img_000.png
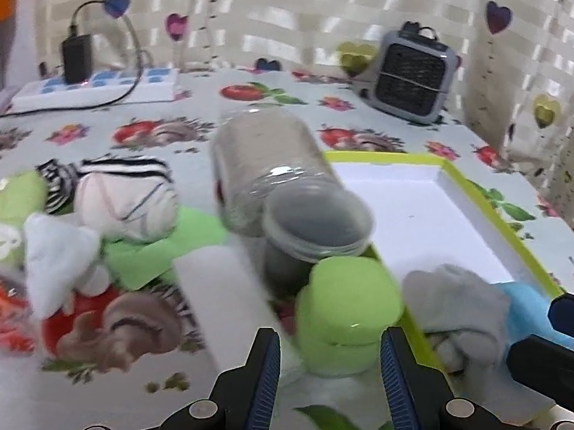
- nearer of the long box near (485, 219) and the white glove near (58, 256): the white glove
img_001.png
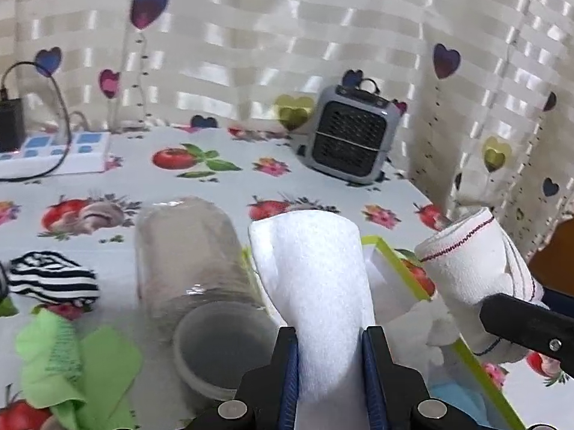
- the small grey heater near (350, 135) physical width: 12.1 centimetres
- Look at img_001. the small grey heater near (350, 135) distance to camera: 51.1 centimetres
